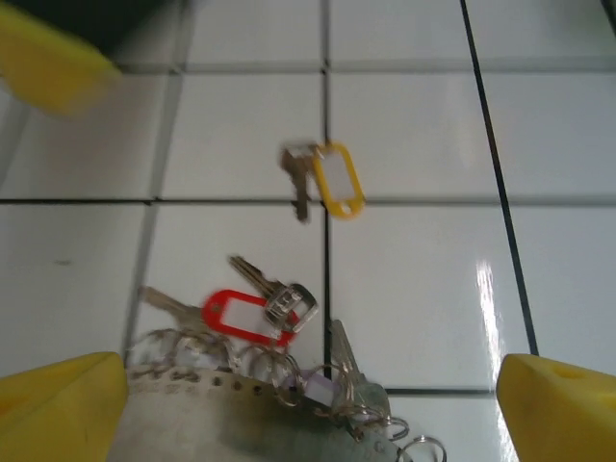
Q1. Considering the gripper fingers open to 6 centimetres, is the yellow tag at (332, 182) too wide to fit between them? Yes or no?
A1. No.

Q2. On screen, must the yellow tag at (332, 182) move down or up to reach the keys at (252, 314)?
A2. Down.

